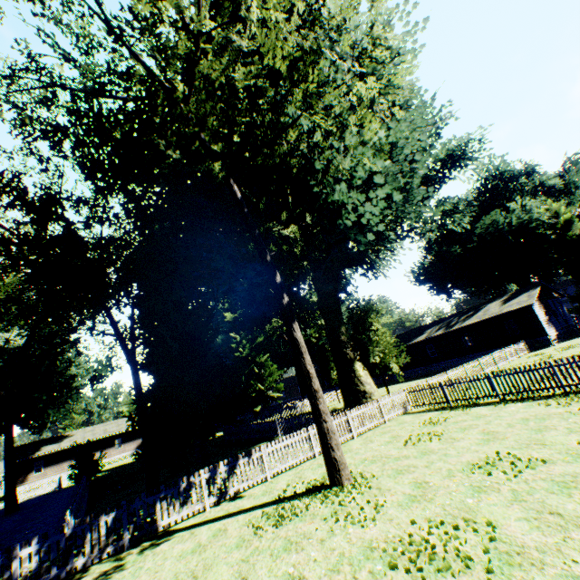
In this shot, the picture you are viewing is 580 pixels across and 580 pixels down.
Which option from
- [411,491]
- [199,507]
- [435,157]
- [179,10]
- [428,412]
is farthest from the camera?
[435,157]

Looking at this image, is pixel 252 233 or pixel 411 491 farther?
pixel 252 233

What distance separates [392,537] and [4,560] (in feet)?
32.6

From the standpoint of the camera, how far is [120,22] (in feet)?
26.7

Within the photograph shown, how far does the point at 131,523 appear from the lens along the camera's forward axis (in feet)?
30.0

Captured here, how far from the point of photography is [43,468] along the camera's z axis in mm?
42094

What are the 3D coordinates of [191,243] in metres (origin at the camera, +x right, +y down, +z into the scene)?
(-5.55, -2.63, 16.36)

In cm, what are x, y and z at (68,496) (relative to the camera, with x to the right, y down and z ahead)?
(-1874, 1744, 2453)

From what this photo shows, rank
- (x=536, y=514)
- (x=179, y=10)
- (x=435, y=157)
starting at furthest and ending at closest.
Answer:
1. (x=435, y=157)
2. (x=179, y=10)
3. (x=536, y=514)

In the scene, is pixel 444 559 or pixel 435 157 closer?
pixel 444 559

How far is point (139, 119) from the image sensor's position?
386 inches

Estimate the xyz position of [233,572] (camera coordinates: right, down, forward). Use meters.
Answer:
(-1.16, 5.78, 5.94)

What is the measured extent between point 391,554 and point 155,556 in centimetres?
650

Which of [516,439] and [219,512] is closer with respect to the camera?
[516,439]

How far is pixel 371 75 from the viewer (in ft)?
72.3

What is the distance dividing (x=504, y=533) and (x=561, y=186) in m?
59.5

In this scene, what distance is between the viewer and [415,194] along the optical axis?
18375 mm

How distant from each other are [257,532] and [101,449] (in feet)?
171

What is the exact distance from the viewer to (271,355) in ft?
185

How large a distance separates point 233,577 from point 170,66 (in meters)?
14.3

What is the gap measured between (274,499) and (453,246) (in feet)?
148

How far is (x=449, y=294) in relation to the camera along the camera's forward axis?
5316cm

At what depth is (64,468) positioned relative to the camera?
142 ft
